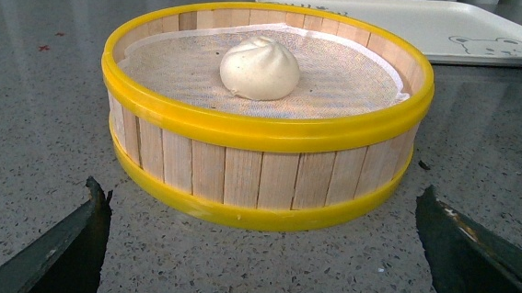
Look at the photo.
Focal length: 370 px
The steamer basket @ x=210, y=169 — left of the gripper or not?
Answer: yes
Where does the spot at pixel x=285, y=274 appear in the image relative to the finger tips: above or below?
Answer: The spot at pixel x=285, y=274 appears below the finger tips in the image.
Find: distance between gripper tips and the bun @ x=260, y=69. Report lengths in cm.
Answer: 16.7 cm in a straight line.
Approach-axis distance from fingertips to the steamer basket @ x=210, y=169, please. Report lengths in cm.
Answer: Close to 7.1 cm.
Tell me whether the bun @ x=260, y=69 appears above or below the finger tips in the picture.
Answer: The bun @ x=260, y=69 appears above the finger tips in the picture.
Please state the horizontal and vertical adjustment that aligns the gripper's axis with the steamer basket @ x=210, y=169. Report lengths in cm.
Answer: The gripper should go 1.7 cm left and 3.9 cm down.
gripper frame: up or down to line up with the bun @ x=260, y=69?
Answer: In the gripper's frame, pointing straight at the bun @ x=260, y=69 requires the gripper to move down.
